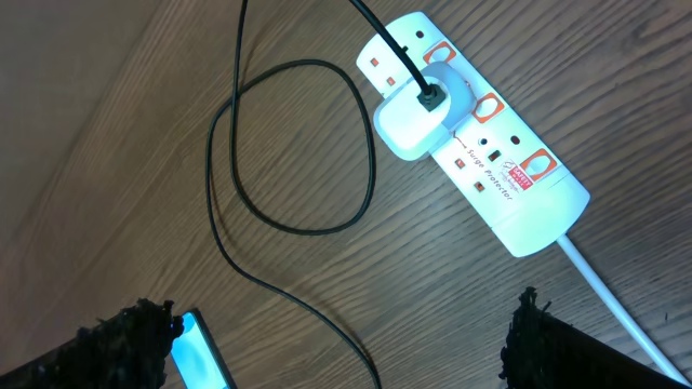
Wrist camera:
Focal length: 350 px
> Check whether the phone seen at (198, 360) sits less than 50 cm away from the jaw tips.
Yes.
